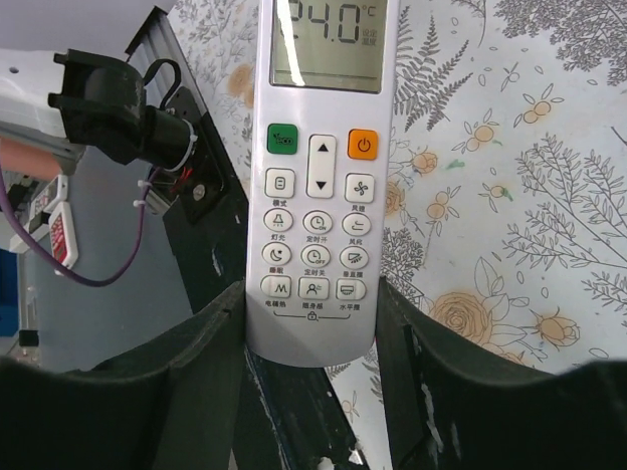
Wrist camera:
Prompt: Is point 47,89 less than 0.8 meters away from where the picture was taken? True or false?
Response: true

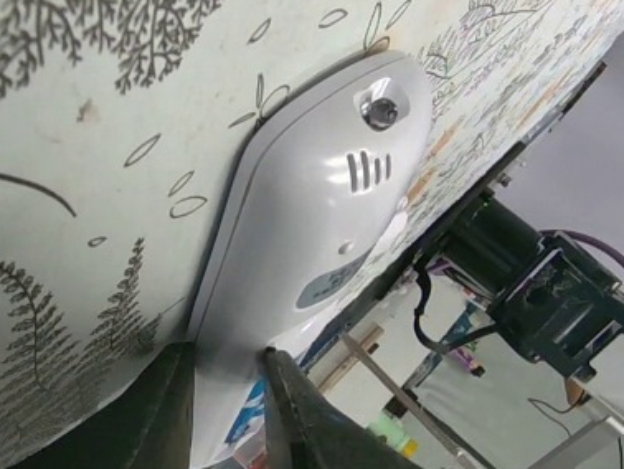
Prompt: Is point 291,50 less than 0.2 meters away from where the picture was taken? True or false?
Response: true

